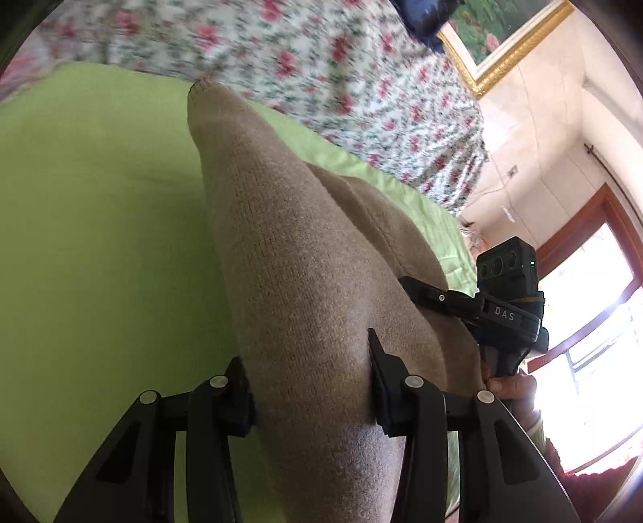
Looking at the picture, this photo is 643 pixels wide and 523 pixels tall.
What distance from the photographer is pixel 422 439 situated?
53 mm

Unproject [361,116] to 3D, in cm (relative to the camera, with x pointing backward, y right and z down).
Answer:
(-43.9, 9.4, -32.0)

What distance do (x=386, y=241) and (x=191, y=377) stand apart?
7.15 inches

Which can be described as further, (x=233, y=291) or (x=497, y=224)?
(x=497, y=224)

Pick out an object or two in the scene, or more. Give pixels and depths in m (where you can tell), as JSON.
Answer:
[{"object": "floral quilt", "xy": [322, 81], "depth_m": 0.358}, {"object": "beige knit garment", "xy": [289, 258], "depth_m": 0.088}, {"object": "green sheet", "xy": [101, 241]}]

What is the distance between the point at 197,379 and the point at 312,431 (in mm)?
110

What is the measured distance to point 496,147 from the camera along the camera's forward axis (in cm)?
93.1

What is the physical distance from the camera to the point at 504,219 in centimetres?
164.2

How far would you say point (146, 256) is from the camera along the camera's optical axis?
0.154 m

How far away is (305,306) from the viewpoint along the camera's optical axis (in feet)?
0.275

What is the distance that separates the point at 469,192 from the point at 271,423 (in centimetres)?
106.4

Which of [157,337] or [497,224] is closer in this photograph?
[157,337]

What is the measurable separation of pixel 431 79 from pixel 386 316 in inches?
24.63

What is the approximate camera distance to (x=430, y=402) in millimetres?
67

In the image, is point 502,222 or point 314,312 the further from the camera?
point 502,222

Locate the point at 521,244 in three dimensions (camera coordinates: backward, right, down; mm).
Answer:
(-179, 198, -25)

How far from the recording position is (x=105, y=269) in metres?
0.126

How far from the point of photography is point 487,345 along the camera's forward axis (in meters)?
0.165
